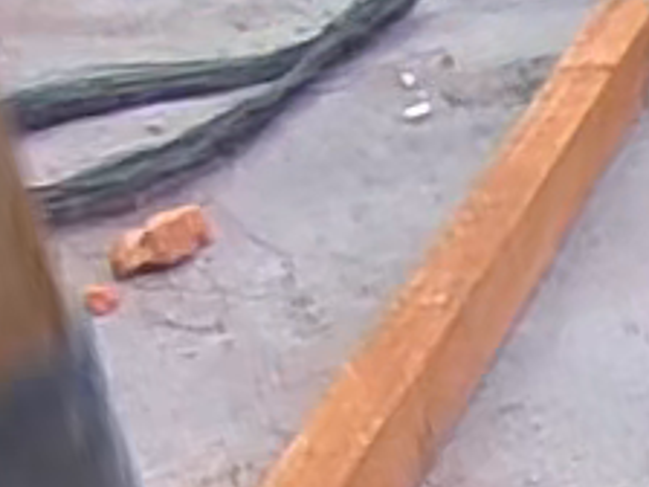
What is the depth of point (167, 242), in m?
1.031
